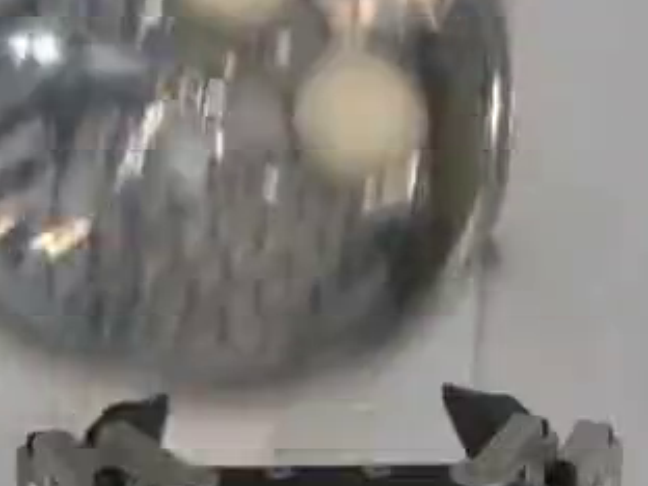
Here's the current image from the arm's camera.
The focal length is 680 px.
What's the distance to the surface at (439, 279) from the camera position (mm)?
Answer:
From where the picture was taken, the surface at (439, 279) is about 338 millimetres away.
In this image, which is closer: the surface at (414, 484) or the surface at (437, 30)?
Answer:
Comparing how far the surface at (414, 484) and the surface at (437, 30) are from the camera, the nearer is the surface at (414, 484).
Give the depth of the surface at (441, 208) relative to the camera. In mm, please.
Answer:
Seen from the camera, the surface at (441, 208) lies at a depth of 346 millimetres.
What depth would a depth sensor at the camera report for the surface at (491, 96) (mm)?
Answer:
The estimated depth of the surface at (491, 96) from the camera is 339 millimetres.
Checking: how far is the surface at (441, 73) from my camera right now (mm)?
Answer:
Seen from the camera, the surface at (441, 73) lies at a depth of 347 millimetres.
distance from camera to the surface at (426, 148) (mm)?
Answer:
Relative to the camera, the surface at (426, 148) sits at a depth of 350 millimetres.
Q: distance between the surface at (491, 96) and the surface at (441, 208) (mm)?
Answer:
A straight line from the surface at (491, 96) to the surface at (441, 208) would be 60 millimetres long.
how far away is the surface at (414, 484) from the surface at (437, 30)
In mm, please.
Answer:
Going straight from the surface at (437, 30) to the surface at (414, 484) covers 266 millimetres.
